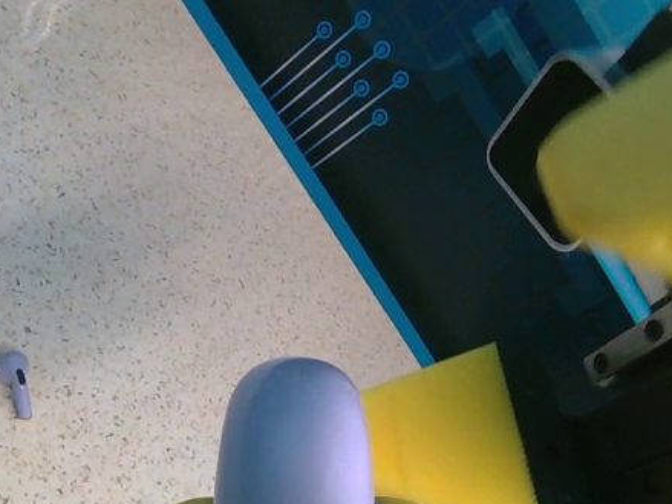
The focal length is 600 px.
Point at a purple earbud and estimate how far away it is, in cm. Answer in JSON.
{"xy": [13, 365], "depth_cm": 27.7}
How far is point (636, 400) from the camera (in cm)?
14.9
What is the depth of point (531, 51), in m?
0.56
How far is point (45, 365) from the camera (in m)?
0.30
